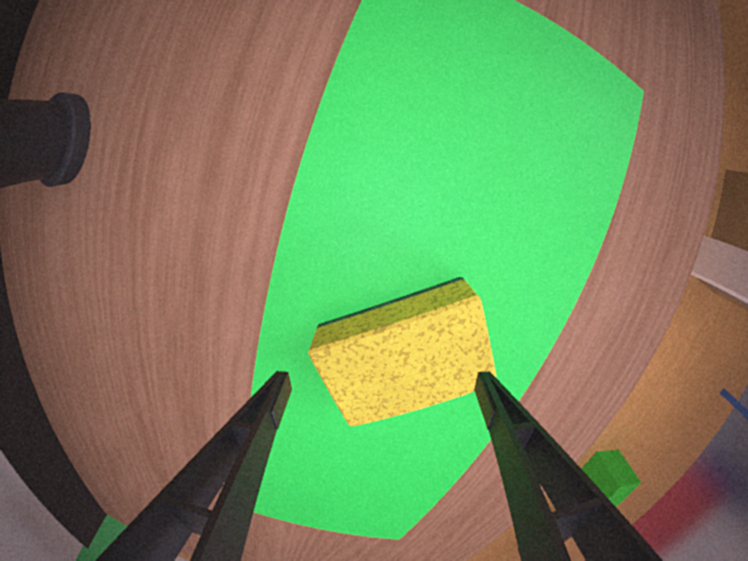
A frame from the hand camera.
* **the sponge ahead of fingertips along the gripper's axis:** 7.4 cm
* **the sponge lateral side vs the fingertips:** right
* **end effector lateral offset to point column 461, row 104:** right 5.0 cm
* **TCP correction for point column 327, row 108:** left 3.6 cm; up 10.9 cm
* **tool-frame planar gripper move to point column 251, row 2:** left 9.4 cm; up 20.3 cm
